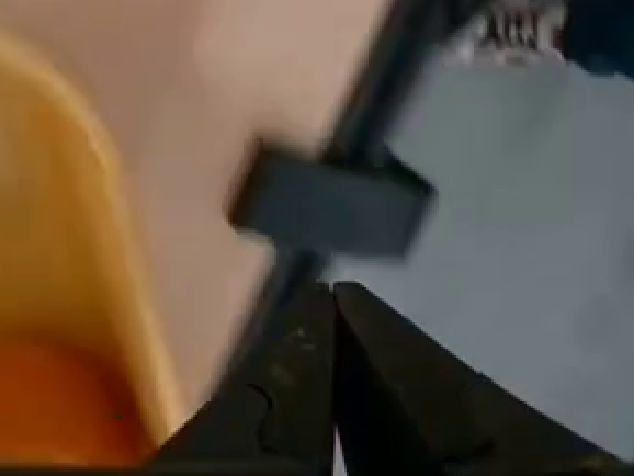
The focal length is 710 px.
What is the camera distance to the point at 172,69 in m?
0.17

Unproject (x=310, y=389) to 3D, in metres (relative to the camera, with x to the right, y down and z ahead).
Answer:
(-0.001, 0.014, 0.070)

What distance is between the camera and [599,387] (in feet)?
5.32

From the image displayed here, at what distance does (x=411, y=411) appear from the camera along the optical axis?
6.7cm

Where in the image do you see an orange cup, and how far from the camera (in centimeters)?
[9,402], 17.5 centimeters

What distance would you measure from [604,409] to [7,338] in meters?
1.68

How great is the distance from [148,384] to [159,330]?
0.01 meters

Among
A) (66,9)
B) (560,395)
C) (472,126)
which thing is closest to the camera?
(66,9)

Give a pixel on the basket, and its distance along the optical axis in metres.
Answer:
(77, 172), 0.172 metres

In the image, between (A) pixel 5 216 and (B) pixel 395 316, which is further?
(A) pixel 5 216

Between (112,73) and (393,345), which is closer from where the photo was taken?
(393,345)

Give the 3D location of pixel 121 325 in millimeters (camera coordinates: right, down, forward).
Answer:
(-54, 24, 194)

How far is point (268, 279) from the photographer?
0.679ft

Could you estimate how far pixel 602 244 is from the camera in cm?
141.7

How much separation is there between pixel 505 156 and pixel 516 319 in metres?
0.36

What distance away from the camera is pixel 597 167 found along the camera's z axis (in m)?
1.32

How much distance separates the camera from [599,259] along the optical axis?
143.4 cm

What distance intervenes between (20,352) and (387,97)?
0.12 meters

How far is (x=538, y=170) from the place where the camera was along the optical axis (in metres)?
1.27
